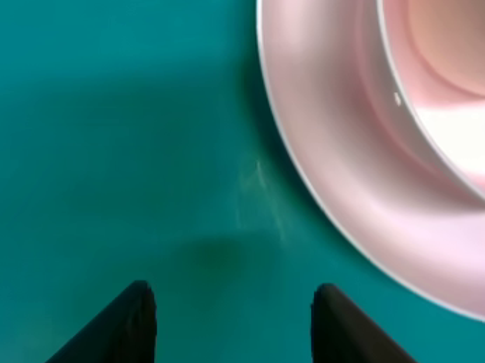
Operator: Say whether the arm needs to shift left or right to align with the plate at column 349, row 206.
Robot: right
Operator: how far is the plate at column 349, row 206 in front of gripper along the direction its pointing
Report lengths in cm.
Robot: 4.8
